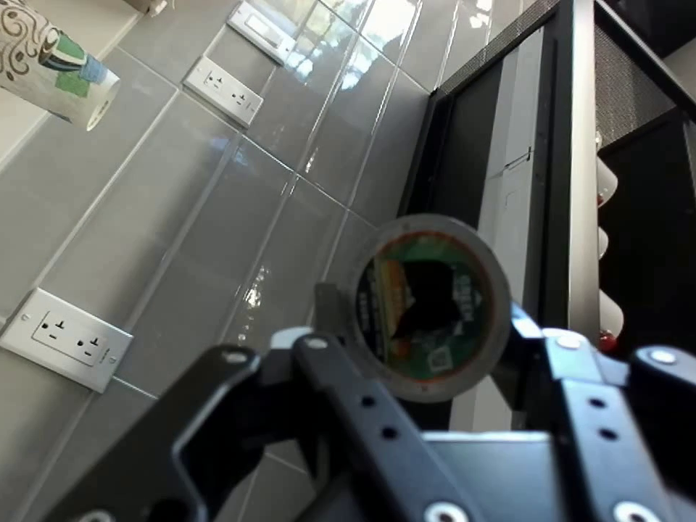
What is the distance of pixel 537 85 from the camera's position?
709 mm

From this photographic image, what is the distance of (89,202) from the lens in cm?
55.9

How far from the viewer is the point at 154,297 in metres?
0.567

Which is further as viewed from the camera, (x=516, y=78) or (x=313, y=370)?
(x=516, y=78)

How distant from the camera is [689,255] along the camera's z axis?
721 millimetres

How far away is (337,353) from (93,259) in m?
0.500

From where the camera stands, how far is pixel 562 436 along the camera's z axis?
9.4 centimetres

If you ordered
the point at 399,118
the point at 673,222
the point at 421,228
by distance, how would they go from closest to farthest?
the point at 421,228 → the point at 673,222 → the point at 399,118

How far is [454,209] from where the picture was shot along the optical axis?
2.405 feet

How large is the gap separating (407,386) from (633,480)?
0.071 m

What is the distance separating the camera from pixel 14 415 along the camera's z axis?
0.458m

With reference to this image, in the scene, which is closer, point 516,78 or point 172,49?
point 172,49

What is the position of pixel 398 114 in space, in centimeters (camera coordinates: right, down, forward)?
(8.6, -25.3, 93.1)

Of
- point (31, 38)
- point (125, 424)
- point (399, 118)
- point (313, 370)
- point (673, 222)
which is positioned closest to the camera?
point (313, 370)

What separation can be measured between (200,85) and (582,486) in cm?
71.1

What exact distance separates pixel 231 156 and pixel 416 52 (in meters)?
0.511

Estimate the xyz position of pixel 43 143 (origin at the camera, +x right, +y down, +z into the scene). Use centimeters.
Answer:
(-32.7, -12.7, 55.0)

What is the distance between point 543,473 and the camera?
8.9 cm

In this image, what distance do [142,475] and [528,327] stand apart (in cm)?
9.9

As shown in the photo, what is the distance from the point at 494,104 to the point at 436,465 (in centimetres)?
78.3

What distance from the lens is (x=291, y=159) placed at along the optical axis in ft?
2.459

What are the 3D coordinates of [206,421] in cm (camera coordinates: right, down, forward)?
(-2.6, 2.9, 9.4)

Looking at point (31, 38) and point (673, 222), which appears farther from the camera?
point (673, 222)
